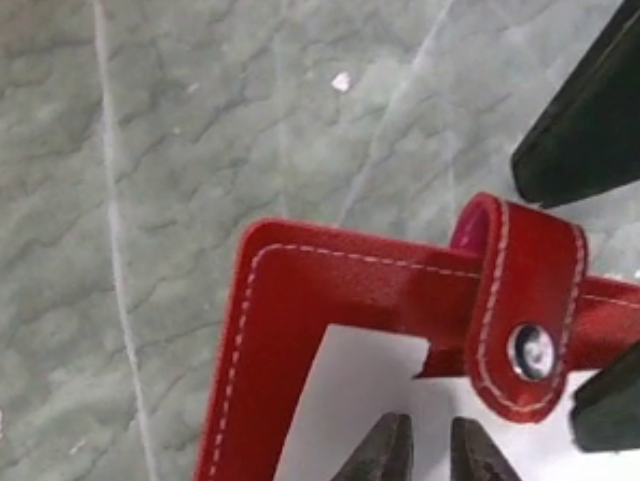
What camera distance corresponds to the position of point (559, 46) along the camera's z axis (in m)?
0.214

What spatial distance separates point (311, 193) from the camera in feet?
0.593

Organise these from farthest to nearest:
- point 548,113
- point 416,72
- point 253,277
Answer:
point 416,72 → point 548,113 → point 253,277

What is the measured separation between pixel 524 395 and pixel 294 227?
0.152 ft

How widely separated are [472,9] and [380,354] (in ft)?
0.324

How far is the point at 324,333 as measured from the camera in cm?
14.2

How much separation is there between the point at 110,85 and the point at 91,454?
68 mm

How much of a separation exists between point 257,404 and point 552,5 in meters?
0.132

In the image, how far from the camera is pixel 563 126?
15.8cm

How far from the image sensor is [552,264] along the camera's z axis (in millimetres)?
141

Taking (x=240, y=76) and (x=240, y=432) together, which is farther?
(x=240, y=76)

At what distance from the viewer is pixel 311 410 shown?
143 millimetres

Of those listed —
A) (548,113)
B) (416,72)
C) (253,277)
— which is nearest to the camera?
(253,277)

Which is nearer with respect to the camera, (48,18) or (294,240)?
(294,240)

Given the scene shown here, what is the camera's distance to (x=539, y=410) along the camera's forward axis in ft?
0.436

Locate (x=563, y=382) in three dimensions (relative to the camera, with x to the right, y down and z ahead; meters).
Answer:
(0.040, 0.024, 0.136)

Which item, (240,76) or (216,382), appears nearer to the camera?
(216,382)

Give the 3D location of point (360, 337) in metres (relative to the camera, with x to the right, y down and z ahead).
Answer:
(0.007, 0.016, 0.143)

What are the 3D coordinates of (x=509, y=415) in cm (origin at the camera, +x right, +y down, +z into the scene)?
(3.1, 2.8, 13.3)

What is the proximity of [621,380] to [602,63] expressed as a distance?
6.1 centimetres

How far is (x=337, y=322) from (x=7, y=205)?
6.2 centimetres

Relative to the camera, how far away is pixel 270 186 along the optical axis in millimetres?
177

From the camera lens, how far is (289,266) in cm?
14.0
